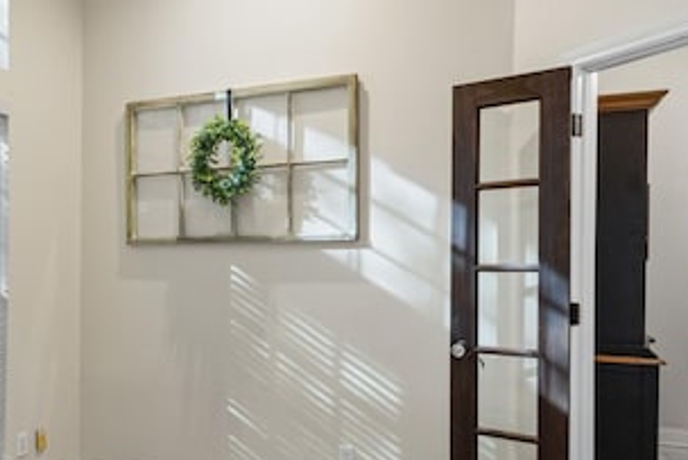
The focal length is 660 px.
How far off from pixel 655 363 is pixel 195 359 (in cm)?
227

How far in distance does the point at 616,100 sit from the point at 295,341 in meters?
2.02

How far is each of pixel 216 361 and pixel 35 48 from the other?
1969 mm

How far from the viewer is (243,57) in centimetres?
353

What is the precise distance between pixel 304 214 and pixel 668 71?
3644mm

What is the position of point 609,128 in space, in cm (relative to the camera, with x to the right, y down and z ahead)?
(131, -51, 375)

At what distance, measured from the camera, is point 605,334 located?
3.65 meters

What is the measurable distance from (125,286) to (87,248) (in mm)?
352

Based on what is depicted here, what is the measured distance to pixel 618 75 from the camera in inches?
200

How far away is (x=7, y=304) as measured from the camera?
10.2 feet

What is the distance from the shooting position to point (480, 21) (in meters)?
3.28

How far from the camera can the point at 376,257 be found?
3324mm

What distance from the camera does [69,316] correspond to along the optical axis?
11.8ft

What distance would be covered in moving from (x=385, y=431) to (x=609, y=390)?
1.13 metres

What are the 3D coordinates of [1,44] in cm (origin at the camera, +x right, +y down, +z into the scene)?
(-177, -96, 318)

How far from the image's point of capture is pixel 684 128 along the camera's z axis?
5731mm

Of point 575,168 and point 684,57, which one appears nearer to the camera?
point 575,168

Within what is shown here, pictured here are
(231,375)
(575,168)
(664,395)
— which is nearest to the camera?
(575,168)

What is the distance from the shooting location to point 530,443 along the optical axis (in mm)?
2958

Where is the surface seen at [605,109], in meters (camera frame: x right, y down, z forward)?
(1.28, -0.60, 3.74)

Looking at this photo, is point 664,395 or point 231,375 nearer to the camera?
point 231,375

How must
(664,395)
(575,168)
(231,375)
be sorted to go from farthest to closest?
(664,395), (231,375), (575,168)

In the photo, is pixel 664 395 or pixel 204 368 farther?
pixel 664 395
